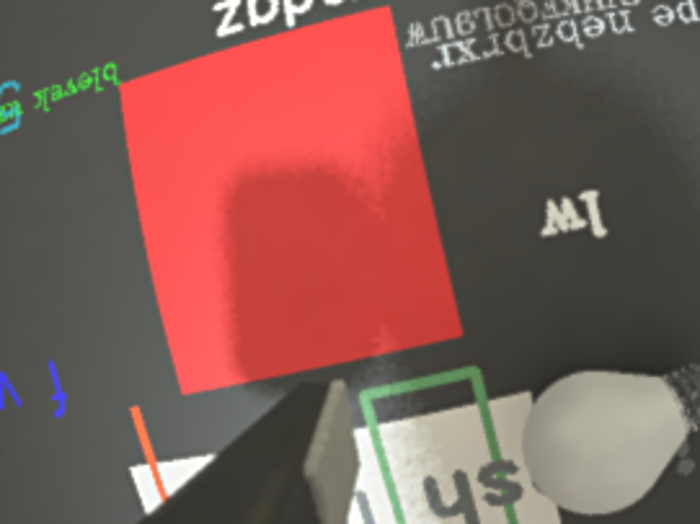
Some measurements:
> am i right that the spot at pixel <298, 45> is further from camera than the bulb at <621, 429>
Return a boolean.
True
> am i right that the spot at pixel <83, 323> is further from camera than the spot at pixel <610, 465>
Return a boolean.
True
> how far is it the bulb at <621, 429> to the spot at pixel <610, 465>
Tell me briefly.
Just about 0.7 cm.
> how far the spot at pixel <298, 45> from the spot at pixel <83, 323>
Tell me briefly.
~8.6 cm
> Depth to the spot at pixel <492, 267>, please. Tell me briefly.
I'd estimate 13.9 cm.
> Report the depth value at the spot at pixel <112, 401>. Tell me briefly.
The camera is 15.7 cm from the spot at pixel <112, 401>.
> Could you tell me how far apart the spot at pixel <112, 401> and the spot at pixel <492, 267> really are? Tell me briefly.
roughly 10.0 cm
